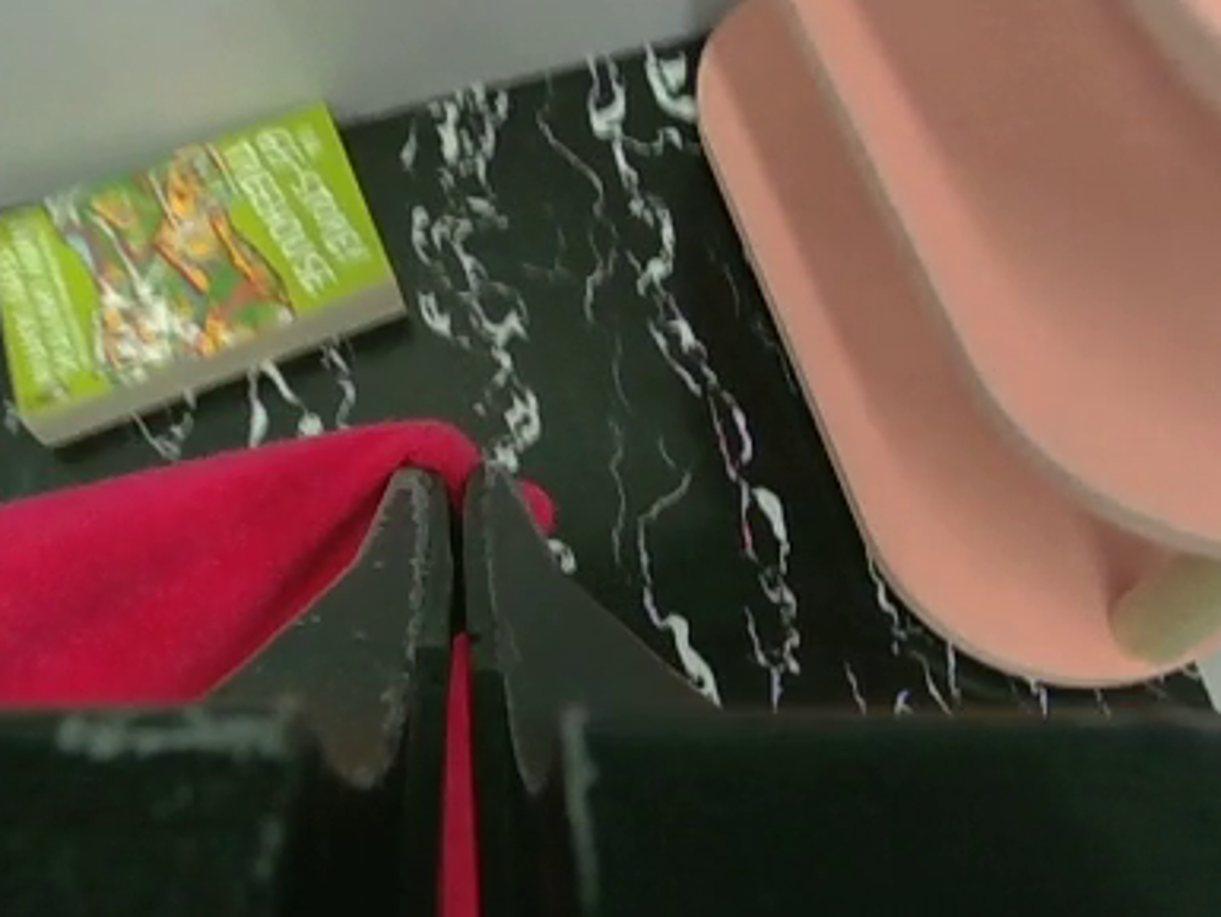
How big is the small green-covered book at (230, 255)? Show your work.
Physical size ≈ 19.8 cm
Edges: (4, 340), (367, 205)
Size in the image = √((367 - 4)² + (340 - 205)²) = 387 px
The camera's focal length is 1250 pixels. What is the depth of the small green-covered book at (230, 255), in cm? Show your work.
Distance = focal length × physical size / size in the image = 1250 × 19.8 / 387 = 64.0 cm
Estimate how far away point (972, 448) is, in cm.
54.8
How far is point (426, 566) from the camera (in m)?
0.111
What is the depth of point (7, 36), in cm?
59.3
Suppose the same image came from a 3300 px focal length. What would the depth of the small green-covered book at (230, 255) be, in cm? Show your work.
Distance = focal length × physical size / size in the image = 3300 × 19.8 / 387 = 168.8 cm
